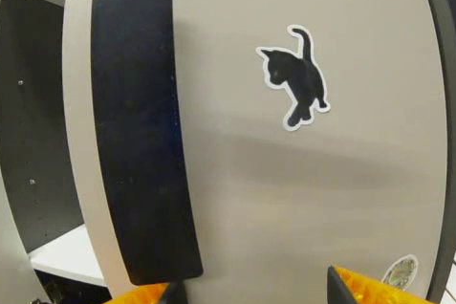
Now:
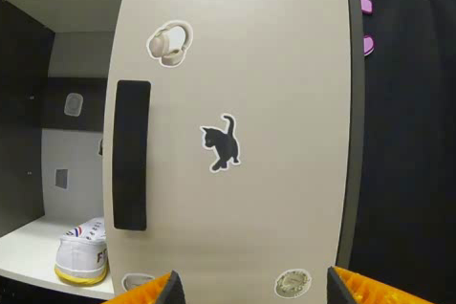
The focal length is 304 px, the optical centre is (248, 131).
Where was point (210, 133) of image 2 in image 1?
[275, 59]
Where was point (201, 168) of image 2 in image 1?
[268, 124]
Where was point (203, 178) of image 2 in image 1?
[272, 138]
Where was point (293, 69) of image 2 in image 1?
out of view
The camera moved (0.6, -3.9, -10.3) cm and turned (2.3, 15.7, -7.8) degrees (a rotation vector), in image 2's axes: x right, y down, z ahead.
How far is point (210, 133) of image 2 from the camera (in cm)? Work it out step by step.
Same point in image 1: (275, 59)
Lens distortion: too large to triangulate
Estimated depth: about 27.7 cm
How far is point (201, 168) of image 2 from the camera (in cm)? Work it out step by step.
Same point in image 1: (268, 124)
Lens distortion: too large to triangulate
Estimated depth: about 27.5 cm
